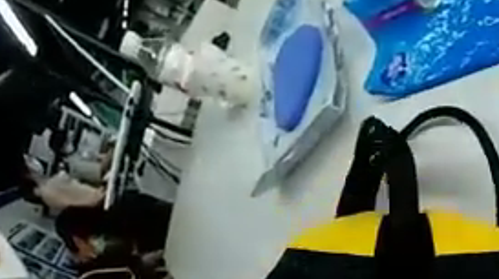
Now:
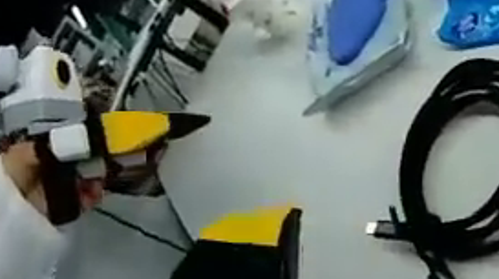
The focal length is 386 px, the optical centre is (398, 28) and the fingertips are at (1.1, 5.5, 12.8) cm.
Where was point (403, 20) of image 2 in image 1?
[333, 74]
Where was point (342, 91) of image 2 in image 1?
[285, 165]
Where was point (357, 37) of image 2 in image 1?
[298, 98]
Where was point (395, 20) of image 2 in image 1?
[328, 75]
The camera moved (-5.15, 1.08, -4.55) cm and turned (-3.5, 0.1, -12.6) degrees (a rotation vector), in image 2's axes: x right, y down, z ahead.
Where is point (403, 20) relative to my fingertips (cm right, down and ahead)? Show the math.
Match in image 1: (333, 74)
Lens distortion: small
With the camera's turn undone = (333, 74) rotated by (3.5, -0.1, 12.6) degrees = (327, 35)
Parallax in x = 327 − 403 = -76 px
Pixels from centre = 327 − 398 = -71 px
Depth = (focal length × move right − pixels from centre × move ahead) / parallax = (386 × (-5.15) − (-71) × (-4.55)) / (-76) = (-1987.9 − 323.05) / (-76) = -2310.95 / (-76) = 30.4 cm
Right of the camera = (x − centre x) × depth / focal length = (403 − 398) × 30.4 / 386 = 0.4 cm
Down from the camera = (y − centre y) × depth / focal length = (20 − 28) × 30.4 / 386 = -0.6 cm
From the fingertips = (right, down, depth) − fingertips = (0.4, -0.6, 30.4) − (1.1, 5.5, 12.8) = (-0.7, -6.1, 17.6) cm
Would the fingertips close on that exact spot? no
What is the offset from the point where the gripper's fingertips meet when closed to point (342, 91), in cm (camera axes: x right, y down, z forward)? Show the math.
Match in image 1: (285, 165)
Lens distortion: too large to triangulate
Depth ≈ 29.8 cm
Right of the camera = (x − centre x) × depth / focal length = (342 − 398) × 29.8 / 386 = -4.3 cm
Down from the camera = (y − centre y) × depth / focal length = (91 − 28) × 29.8 / 386 = 4.9 cm
From the fingertips = (right, down, depth) − fingertips = (-4.3, 4.9, 29.8) − (1.1, 5.5, 12.8) = (-5.4, -0.6, 17.0) cm
Would the fingertips close on that exact spot? no
